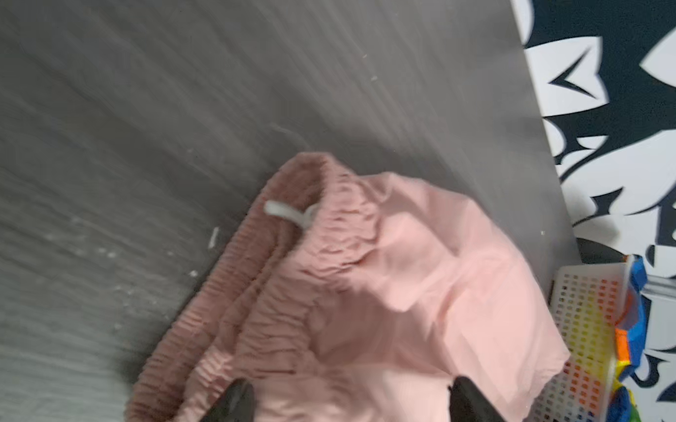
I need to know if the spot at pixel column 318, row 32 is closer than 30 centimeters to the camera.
Yes

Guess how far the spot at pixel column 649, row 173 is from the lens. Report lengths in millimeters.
526 millimeters

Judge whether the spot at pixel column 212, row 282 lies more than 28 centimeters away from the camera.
No

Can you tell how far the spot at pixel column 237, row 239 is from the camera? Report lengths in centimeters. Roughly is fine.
17 centimeters

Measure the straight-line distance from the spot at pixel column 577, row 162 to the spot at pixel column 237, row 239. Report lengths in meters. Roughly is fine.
0.62 meters

